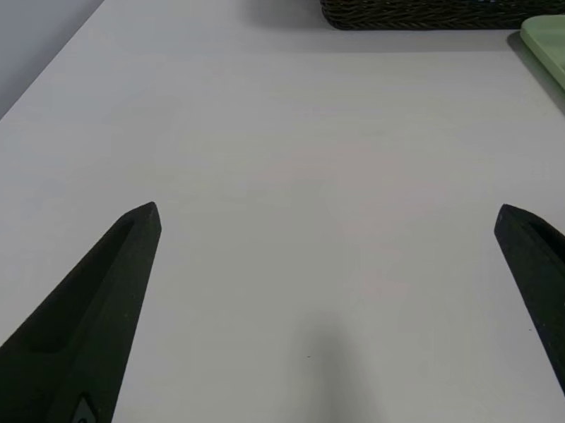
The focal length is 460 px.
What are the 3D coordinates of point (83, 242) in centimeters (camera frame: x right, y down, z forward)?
(-10.8, 1.7, 24.9)

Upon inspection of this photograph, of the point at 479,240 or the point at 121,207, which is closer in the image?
the point at 479,240

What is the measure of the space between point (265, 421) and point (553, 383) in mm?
117

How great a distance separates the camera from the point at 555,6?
0.420m

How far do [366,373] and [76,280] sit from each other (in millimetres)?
133

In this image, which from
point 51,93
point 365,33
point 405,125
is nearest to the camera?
point 405,125

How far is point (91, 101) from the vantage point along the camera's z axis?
0.363m

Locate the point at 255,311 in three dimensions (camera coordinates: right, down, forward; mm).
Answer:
(-13, 47, 211)

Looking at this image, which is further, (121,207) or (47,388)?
(121,207)

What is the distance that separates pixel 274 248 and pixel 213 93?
177 millimetres

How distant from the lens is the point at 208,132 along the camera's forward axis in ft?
1.059

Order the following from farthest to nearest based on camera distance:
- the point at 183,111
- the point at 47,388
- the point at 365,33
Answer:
the point at 365,33
the point at 183,111
the point at 47,388

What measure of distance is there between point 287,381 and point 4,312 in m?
0.140

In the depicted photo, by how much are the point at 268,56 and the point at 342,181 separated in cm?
18.5

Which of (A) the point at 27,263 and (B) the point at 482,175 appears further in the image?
(B) the point at 482,175

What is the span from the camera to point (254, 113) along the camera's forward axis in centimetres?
34.0

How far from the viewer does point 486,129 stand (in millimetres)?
314

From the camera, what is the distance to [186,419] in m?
0.175

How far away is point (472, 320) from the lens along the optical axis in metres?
0.202

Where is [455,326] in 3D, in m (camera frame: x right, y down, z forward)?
(0.077, 0.052, 0.200)

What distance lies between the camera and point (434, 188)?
270 millimetres

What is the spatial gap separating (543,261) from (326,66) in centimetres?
32.3

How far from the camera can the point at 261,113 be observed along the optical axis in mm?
339
